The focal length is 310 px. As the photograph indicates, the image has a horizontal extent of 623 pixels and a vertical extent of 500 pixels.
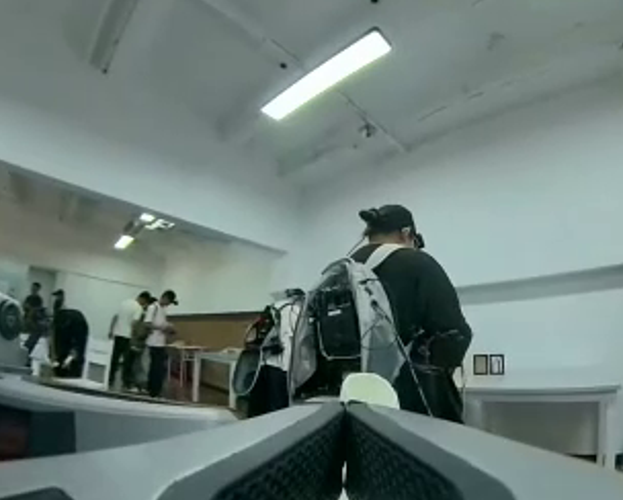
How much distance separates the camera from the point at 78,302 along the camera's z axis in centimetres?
510.5

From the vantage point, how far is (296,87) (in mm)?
2169

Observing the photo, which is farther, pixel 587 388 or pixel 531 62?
pixel 531 62

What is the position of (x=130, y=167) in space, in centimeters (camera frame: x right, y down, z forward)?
(-178.0, -79.8, 280.0)

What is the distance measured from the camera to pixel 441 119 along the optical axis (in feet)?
8.995

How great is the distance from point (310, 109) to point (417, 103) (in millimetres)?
1100

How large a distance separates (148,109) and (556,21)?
151.02 inches

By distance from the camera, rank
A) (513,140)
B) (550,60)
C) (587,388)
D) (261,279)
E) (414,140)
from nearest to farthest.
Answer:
(587,388)
(550,60)
(513,140)
(414,140)
(261,279)

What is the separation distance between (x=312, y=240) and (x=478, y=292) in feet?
6.982

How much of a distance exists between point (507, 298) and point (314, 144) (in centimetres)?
268.8

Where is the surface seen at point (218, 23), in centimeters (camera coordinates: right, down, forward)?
(-82.6, -189.1, 224.5)

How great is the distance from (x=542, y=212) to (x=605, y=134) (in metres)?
0.860

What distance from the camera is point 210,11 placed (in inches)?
83.74

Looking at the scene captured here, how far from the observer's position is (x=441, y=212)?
2.763 meters

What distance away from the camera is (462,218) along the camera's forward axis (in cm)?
260.2

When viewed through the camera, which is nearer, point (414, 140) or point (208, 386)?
point (414, 140)

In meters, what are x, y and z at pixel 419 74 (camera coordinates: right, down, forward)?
(0.937, -1.587, 2.451)

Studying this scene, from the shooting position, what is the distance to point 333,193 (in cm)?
385.5

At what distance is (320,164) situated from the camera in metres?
3.743

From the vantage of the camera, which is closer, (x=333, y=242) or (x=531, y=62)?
(x=531, y=62)

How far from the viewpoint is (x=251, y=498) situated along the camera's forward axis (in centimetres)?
8.2

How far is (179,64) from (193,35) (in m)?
0.407

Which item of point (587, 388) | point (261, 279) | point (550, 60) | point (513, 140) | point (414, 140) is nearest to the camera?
point (587, 388)
